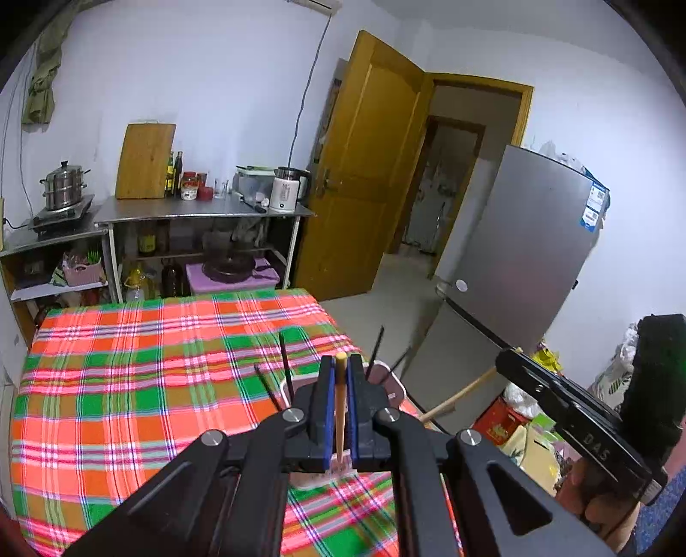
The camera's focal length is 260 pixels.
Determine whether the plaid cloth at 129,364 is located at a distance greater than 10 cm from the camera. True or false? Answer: true
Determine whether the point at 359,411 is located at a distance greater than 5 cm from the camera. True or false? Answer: true
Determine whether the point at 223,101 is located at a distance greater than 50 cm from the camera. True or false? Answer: true
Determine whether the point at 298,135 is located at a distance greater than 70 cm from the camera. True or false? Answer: true
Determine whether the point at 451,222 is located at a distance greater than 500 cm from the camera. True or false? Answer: false
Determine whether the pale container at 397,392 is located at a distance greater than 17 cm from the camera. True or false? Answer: true
